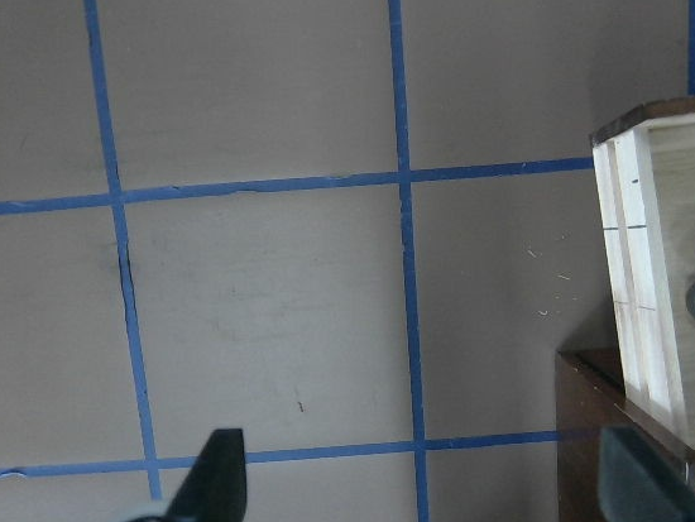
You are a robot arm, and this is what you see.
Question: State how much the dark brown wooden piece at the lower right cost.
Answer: I can't tell its price from the photo.

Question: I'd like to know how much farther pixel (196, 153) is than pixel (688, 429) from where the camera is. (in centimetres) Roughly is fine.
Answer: 15 centimetres

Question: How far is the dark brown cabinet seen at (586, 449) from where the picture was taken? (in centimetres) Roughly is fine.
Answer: 45 centimetres

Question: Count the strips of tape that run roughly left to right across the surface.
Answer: Two strips

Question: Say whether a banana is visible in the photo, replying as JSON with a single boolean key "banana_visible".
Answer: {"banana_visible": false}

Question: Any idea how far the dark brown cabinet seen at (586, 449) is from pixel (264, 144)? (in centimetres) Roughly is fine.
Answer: 36 centimetres

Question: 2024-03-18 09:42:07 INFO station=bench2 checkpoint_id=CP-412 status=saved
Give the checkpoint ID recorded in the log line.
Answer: CP-412

